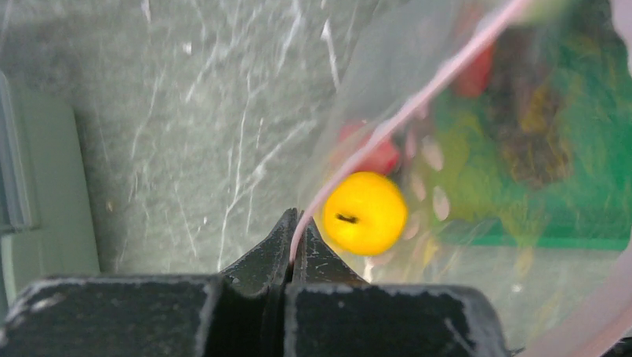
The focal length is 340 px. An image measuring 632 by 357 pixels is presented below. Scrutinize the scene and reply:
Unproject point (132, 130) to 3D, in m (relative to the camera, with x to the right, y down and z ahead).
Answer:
(-0.239, -0.063, 0.436)

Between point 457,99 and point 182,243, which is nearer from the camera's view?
point 457,99

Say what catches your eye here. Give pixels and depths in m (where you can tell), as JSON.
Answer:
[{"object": "pink zipper", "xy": [421, 97]}, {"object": "orange-yellow fruit", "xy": [365, 213], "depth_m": 0.295}]

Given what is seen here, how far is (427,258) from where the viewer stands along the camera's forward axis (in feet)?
1.346

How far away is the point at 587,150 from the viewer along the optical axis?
0.378 meters

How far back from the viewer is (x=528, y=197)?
388 millimetres

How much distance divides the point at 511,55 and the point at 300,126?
0.257 m

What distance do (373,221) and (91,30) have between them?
1.453ft

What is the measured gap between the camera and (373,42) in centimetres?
41.3

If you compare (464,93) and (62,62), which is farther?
(62,62)

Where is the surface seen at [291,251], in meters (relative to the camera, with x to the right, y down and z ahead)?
(-0.007, 0.021, 0.097)

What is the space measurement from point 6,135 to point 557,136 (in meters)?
0.582

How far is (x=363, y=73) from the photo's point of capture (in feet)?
1.360

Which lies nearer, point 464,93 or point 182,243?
point 464,93

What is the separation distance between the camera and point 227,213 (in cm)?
42.8

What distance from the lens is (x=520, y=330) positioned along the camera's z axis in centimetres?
40.3

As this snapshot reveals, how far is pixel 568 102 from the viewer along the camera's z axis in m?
0.381

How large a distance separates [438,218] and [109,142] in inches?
16.88
